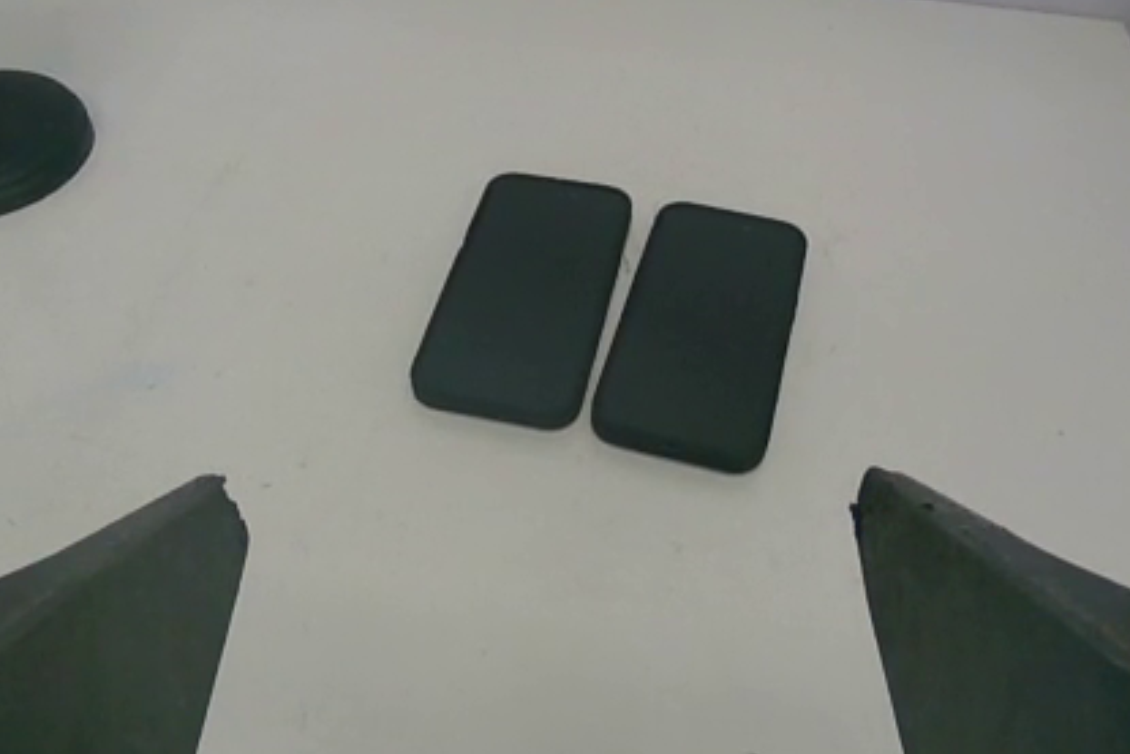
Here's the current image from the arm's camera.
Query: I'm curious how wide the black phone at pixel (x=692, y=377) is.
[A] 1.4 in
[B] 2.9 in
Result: [B] 2.9 in
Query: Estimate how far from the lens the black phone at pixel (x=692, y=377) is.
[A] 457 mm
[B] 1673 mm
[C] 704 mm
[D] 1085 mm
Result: [A] 457 mm
